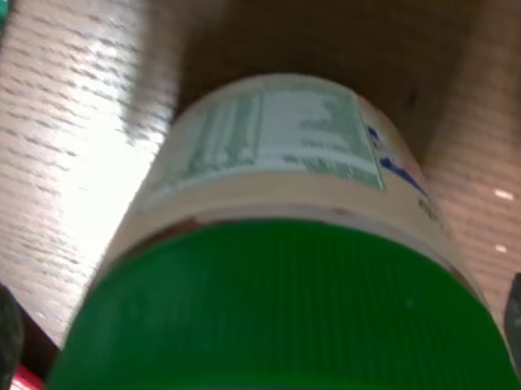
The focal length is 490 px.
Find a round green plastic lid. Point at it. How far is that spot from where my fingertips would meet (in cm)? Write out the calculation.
Where the fingertips would meet: pixel (251, 325), depth ~ 9.5 cm
Round green plastic lid: pixel (292, 311), depth ~ 4.8 cm
Forward = object depth - fingertip depth = 4.8 - 9.5 = -4.7 cm
Right of the fingertips ~ 0.4 cm
Down from the fingertips ~ -1.9 cm
Distance = sqrt(forward**2 + right**2 + down**2) = sqrt((-4.7)**2 + 0.4**2 + (-1.9)**2) = 5.1 cm
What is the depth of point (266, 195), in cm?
6.4
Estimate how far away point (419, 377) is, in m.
0.044
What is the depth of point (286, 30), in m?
0.112
